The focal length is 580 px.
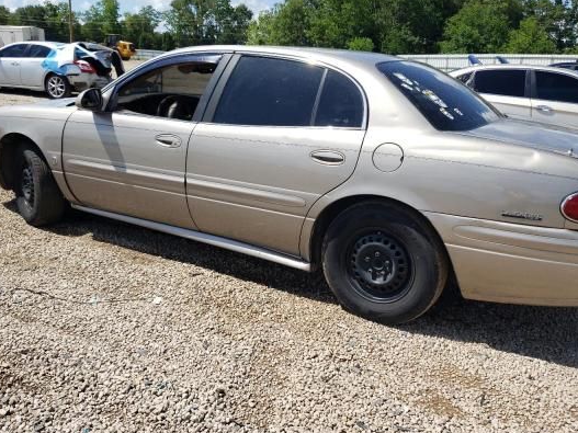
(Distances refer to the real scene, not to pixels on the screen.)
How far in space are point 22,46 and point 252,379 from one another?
1495 centimetres

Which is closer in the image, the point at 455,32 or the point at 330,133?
the point at 330,133

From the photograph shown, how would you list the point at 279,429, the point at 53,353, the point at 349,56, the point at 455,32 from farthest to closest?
the point at 455,32
the point at 349,56
the point at 53,353
the point at 279,429

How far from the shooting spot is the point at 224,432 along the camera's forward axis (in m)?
2.51

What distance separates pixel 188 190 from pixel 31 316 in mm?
1227

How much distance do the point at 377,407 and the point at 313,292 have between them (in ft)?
4.29

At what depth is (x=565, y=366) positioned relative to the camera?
3069mm

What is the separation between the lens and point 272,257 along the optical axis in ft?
12.2

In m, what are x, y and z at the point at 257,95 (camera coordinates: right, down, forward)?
(-0.21, -0.79, 3.74)

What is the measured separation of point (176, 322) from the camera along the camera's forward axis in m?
3.42

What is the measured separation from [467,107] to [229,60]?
5.34ft

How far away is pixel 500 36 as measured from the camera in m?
56.9

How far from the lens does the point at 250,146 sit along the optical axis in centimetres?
362

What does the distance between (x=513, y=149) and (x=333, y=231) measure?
111cm

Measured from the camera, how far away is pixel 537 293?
297 cm

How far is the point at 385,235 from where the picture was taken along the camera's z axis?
3299 mm

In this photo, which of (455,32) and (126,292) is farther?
(455,32)

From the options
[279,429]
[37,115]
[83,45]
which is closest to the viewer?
[279,429]

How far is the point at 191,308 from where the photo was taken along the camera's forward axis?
361 cm

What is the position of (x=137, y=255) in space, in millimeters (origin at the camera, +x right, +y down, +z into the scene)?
(-1155, 300, 4434)

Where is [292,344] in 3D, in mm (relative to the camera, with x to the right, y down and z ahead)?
(19, 714, 3227)

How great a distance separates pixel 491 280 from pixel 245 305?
1512 mm

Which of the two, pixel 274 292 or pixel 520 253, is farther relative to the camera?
pixel 274 292
